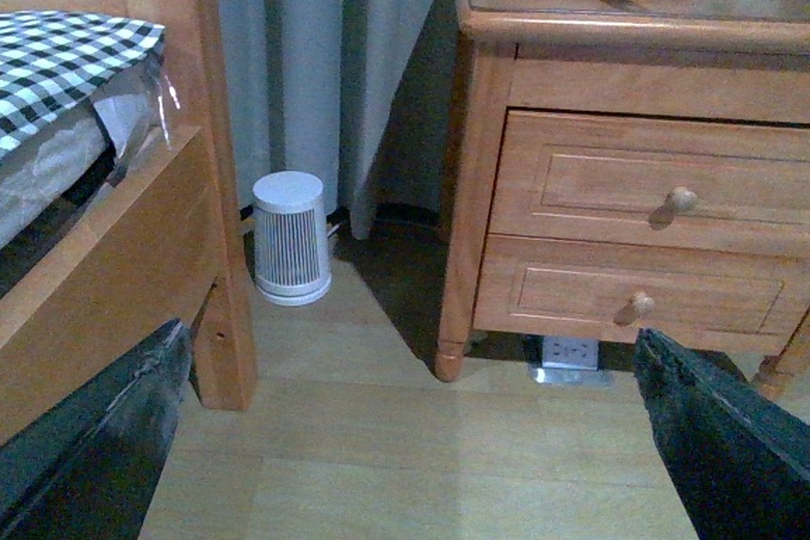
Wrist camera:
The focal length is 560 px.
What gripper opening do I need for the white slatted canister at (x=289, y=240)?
11.7 cm

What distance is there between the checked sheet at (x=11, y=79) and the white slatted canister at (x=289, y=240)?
57.0 cm

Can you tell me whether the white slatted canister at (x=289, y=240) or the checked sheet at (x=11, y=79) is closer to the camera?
The checked sheet

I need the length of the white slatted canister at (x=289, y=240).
22.1 cm

